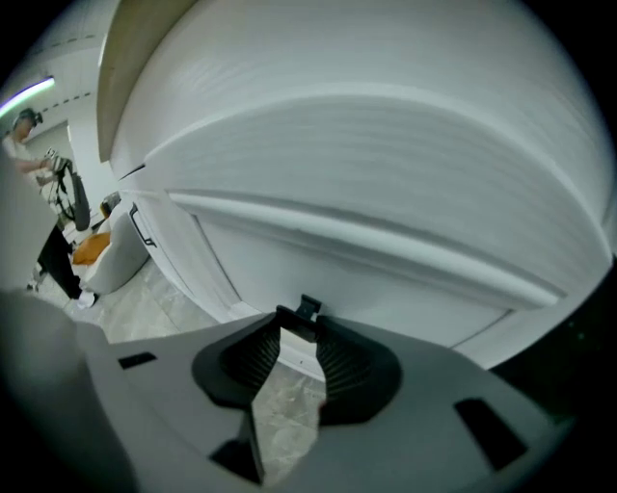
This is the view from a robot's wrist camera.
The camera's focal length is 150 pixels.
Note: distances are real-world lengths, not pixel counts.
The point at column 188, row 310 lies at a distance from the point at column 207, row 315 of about 12.9 cm.
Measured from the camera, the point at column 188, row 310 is 59.9 cm away.
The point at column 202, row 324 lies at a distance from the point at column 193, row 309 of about 11.7 cm.
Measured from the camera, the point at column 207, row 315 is 59.3 cm away.
